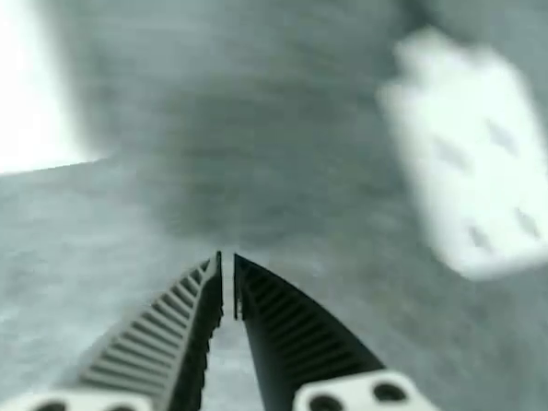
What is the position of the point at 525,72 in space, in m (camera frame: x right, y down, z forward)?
(0.070, -0.037, 0.117)

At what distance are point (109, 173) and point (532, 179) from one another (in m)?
0.116

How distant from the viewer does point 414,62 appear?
116 mm

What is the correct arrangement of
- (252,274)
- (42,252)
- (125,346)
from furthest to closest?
(42,252) → (252,274) → (125,346)

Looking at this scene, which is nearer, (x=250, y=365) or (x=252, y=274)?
(x=252, y=274)

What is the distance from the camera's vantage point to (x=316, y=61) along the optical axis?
0.383ft

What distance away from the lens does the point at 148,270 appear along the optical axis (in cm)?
13.4

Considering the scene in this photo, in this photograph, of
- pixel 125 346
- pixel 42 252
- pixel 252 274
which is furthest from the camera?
pixel 42 252

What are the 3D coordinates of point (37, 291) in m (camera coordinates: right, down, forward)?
(-0.078, 0.028, 0.137)

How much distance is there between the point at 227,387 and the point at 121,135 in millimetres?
91

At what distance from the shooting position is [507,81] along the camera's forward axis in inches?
4.63

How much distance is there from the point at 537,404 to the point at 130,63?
0.171 m

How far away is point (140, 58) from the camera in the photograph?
117 mm

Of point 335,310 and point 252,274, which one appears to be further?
point 335,310

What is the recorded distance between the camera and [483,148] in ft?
0.339

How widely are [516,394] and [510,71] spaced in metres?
0.105

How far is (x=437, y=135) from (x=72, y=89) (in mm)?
92

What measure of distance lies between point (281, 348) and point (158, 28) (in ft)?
0.295

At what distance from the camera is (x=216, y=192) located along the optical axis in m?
0.127

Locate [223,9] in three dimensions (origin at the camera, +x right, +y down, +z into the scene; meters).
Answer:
(-0.014, -0.053, 0.113)

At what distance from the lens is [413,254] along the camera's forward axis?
0.131 m

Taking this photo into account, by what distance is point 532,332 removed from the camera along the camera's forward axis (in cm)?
13.6

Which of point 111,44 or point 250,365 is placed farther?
point 250,365
